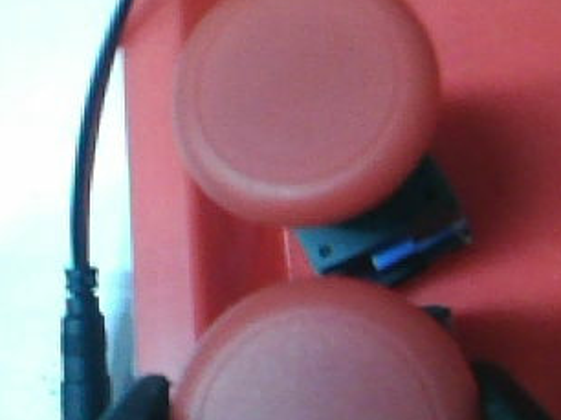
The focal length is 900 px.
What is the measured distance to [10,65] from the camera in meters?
0.233

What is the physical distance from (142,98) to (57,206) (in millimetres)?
48

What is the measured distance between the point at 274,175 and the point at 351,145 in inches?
0.44

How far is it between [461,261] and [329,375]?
0.090 m

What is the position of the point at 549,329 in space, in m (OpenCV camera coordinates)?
(0.054, 0.024, 0.182)

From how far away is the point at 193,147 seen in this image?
12.7cm

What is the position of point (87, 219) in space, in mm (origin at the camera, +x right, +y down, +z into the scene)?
(-41, 2, 196)

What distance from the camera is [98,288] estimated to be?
0.206 m

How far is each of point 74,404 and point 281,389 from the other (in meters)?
0.096

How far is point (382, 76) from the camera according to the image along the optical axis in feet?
0.400

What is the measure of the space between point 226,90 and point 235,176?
0.013 metres

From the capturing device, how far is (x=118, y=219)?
0.211 m

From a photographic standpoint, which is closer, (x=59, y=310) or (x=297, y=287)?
(x=297, y=287)

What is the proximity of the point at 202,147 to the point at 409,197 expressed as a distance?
0.045 meters

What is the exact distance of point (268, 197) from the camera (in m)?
0.122

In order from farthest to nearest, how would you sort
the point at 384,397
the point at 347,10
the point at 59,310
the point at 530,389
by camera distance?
the point at 59,310 → the point at 530,389 → the point at 347,10 → the point at 384,397

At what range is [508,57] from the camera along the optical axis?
0.198m

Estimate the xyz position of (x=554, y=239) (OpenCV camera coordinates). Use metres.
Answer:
(0.057, 0.006, 0.186)

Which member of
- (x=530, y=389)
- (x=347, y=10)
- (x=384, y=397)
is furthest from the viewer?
(x=530, y=389)

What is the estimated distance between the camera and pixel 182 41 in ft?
0.615

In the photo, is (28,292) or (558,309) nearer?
(558,309)

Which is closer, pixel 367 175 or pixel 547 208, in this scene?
pixel 367 175

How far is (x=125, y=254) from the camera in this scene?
20.8cm
